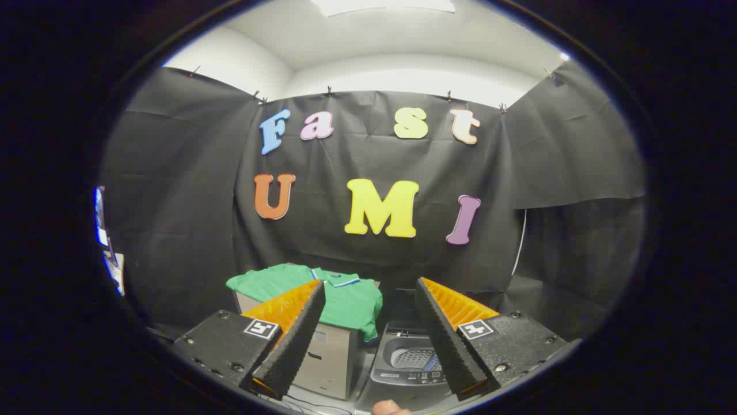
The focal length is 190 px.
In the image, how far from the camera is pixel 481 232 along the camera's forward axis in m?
0.949

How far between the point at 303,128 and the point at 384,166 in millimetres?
649

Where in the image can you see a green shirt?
(344, 306)

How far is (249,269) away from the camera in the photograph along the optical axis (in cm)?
106.7

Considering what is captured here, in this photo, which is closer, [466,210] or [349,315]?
[349,315]

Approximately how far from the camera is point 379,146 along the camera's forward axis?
1016 millimetres

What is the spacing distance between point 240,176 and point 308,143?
0.565 metres

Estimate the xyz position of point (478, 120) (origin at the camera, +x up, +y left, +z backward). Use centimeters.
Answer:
(68.2, -69.9, -94.6)

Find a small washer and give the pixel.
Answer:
(411, 369)

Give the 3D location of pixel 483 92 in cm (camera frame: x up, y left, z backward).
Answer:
(106.0, -86.6, -95.1)

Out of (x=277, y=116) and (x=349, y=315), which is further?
(x=277, y=116)

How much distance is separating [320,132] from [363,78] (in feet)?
2.273

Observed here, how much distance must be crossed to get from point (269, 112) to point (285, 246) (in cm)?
122.0

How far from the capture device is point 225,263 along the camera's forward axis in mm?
909

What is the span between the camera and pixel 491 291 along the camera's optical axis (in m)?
0.856

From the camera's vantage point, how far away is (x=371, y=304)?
430mm

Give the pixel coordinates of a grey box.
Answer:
(328, 360)

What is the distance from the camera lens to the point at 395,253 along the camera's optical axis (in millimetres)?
1008

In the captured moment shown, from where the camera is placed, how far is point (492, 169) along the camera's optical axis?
36.78 inches
